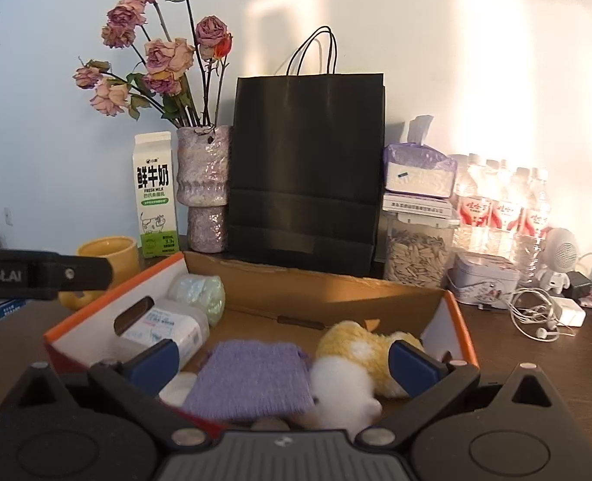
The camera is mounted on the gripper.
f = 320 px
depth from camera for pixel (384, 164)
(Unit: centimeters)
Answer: Approx. 44.3 cm
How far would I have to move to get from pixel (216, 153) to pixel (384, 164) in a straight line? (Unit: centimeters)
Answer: Approx. 28.2 cm
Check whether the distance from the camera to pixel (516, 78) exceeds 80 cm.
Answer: No
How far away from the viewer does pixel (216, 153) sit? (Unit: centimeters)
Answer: Approx. 53.8 cm
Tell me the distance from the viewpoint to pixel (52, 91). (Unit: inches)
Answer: Approx. 30.8 in
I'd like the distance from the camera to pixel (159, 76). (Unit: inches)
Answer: Approx. 16.7 in
